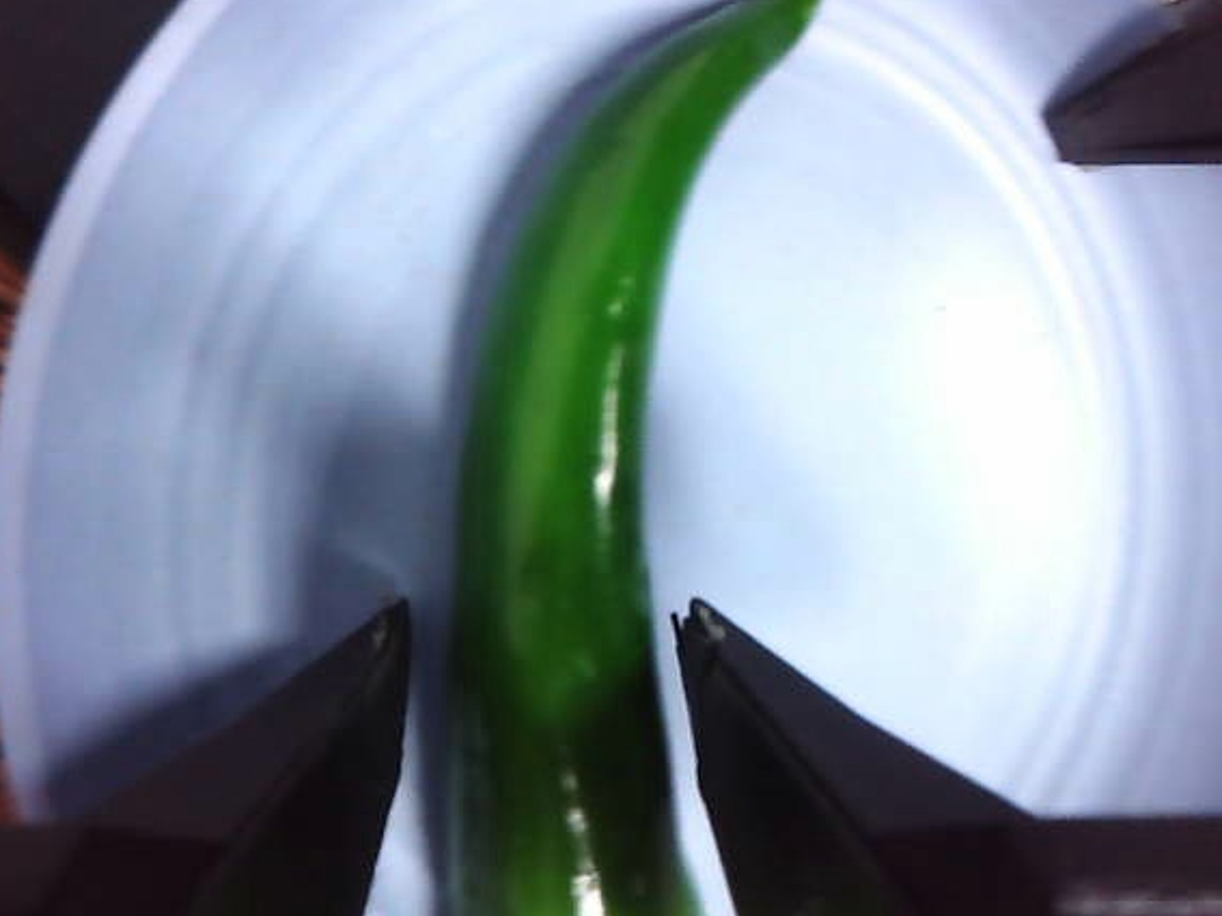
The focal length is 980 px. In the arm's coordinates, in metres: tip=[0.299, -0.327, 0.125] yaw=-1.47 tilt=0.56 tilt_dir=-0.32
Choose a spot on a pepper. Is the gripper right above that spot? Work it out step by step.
Pepper: at (563, 833)
Where the gripper would land: (547, 634)
Gap right in the picture ≈ 0.000 m
Gap up in the picture ≈ -0.025 m
Picture right, in the arm's axes = (cos(yaw), sin(yaw)) = (cos(-1.47), sin(-1.47)) = (0.101, -0.995)
Picture up, in the arm's axes = (-sin(yaw), cos(yaw)) = (0.995, 0.101)
Move = gap right · picture right + gap up · picture up = 0.000 · (0.101, -0.995) + (-0.025) · (0.995, 0.101) = (-0.025, -0.003) m
Goal = tip + move = (0.299, -0.327) + (-0.025, -0.003) = (0.274, -0.330) m
Length of the move = √((-0.025)² + (-0.003)²) = 0.025 m
Lined up (within 0.02 m)? 0.025 ≥ 0.02, so no
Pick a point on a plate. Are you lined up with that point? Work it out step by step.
Plate: at (936, 386)
Where the gripper would land: (547, 634)
Gap right in the picture ≈ 0.084 m
Gap up in the picture ≈ 0.044 m
Picture right, in the arm's axes = (cos(yaw), sin(yaw)) = (cos(-1.47), sin(-1.47)) = (0.101, -0.995)
Picture up, in the arm's axes = (-sin(yaw), cos(yaw)) = (0.995, 0.101)
Move = gap right · picture right + gap up · picture up = 0.084 · (0.101, -0.995) + 0.044 · (0.995, 0.101) = (0.052, -0.079) m
Goal = tip + move = (0.299, -0.327) + (0.052, -0.079) = (0.351, -0.406) m
Length of the move = √(0.052² + (-0.079)²) = 0.095 m
Lined up (within 0.02 m)? 0.095 ≥ 0.02, so no
